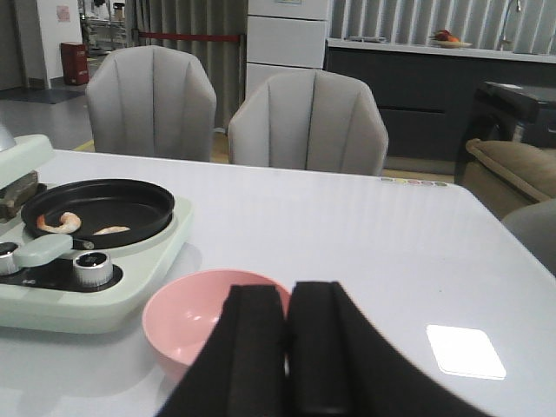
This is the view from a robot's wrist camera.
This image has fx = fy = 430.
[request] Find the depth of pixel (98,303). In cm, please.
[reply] Approx. 37 cm.
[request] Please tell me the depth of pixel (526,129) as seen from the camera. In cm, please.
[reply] Approx. 164 cm.
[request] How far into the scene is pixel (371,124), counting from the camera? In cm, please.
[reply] Approx. 124 cm.
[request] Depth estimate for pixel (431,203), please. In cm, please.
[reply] Approx. 79 cm.
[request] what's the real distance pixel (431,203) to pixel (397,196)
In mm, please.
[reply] Approx. 61 mm.
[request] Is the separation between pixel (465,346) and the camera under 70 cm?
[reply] Yes.
